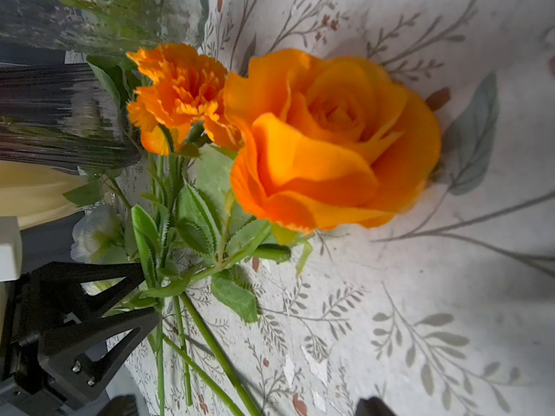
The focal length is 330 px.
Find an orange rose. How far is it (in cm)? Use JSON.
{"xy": [339, 155], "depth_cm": 9.1}
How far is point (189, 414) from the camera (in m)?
0.349
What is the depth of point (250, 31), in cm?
18.5
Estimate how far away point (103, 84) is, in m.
0.319
